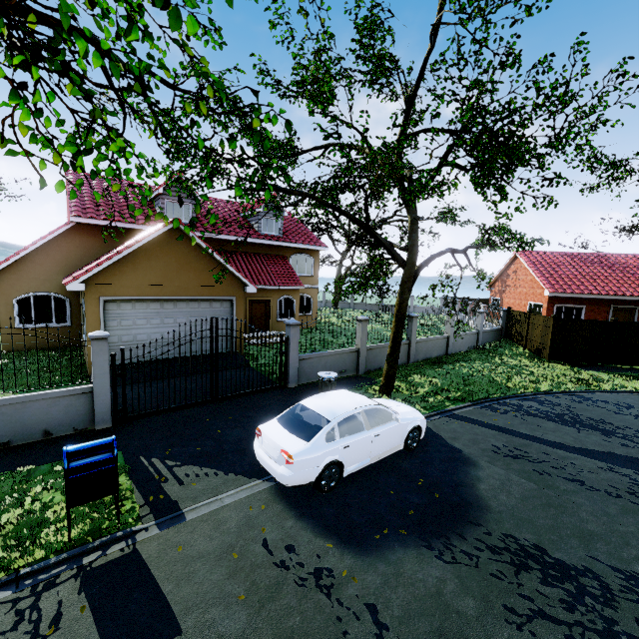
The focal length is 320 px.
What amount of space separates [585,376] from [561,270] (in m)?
12.7

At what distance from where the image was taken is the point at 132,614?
3939mm

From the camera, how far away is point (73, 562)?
15.2 feet

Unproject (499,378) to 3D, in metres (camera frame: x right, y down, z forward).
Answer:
(8.12, 2.68, 14.39)

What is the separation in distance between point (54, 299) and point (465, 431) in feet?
60.9

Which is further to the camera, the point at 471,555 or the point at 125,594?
the point at 471,555

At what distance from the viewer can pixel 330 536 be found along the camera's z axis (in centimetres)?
526

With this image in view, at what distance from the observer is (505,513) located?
234 inches

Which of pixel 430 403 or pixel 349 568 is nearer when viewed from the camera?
pixel 349 568

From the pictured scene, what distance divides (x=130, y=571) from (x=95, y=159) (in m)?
5.44

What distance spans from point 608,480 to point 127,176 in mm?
10695

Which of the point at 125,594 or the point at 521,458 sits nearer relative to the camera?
the point at 125,594

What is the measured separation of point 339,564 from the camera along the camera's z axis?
4.75 meters

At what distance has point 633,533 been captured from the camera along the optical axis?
5609mm

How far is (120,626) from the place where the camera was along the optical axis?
3.80m

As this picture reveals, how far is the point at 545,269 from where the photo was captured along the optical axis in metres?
24.5

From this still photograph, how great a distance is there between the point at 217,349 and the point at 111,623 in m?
6.84

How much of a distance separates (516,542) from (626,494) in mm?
3439

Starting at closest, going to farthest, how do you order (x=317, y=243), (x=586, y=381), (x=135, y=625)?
1. (x=135, y=625)
2. (x=586, y=381)
3. (x=317, y=243)

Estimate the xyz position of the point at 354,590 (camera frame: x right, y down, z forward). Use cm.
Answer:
(48, 370, 436)

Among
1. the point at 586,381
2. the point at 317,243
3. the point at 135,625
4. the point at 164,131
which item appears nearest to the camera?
the point at 135,625

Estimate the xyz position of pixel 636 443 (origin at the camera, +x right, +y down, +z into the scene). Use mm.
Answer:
(8852, 3471, 8922)

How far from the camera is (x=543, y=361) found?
1794 cm
